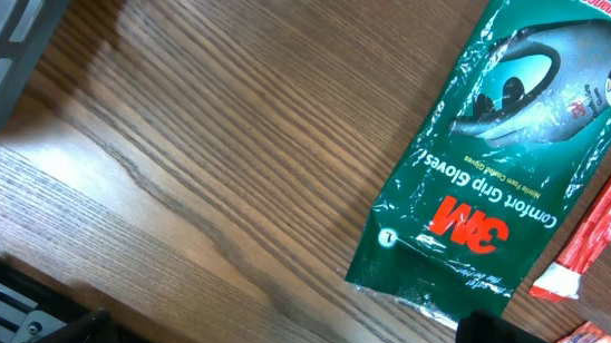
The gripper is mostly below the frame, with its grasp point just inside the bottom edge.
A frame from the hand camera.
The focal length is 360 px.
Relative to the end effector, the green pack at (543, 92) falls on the right.
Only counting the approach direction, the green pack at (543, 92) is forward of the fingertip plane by 17.3cm.
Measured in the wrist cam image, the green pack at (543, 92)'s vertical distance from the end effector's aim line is 3.3cm up.
